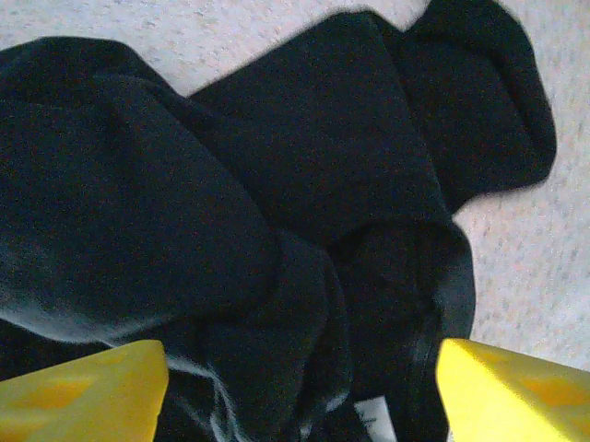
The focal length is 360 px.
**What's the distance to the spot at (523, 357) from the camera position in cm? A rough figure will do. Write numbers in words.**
eight centimetres

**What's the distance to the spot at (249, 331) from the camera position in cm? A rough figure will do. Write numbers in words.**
twelve centimetres

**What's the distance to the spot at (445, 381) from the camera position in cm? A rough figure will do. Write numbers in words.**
nine centimetres

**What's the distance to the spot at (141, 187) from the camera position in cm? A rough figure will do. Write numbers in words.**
fourteen centimetres

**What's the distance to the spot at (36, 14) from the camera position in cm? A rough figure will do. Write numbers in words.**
twenty-five centimetres

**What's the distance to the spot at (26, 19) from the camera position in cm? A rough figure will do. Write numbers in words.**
twenty-five centimetres

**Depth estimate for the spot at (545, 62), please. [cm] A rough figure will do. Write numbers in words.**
twenty-two centimetres

